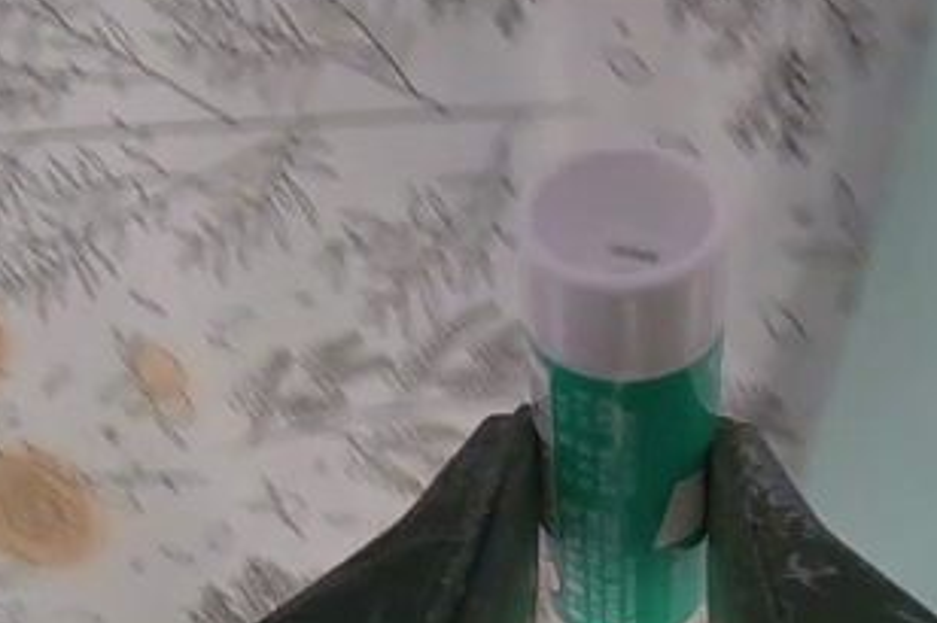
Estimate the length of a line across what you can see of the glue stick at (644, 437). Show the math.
Physical size ≈ 1.7 cm
Edges: (546, 437), (713, 437)
Size in the image = 713 − 546 = 167 px
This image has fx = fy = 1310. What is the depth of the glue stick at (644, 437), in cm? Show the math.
Depth = focal length × physical size ÷ size in the image = 1310 × 1.7 ÷ 167 = 13.3 cm
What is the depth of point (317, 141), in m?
0.23
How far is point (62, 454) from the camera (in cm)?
26.8
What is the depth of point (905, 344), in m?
0.21
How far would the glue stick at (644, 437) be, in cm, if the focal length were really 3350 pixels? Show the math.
Depth = focal length × physical size ÷ size in the image = 3350 × 1.7 ÷ 167 = 34.1 cm
